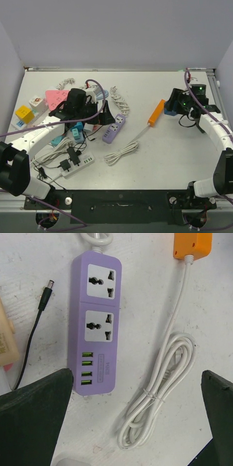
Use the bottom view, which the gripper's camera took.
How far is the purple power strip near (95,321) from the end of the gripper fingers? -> approx 11.3 cm
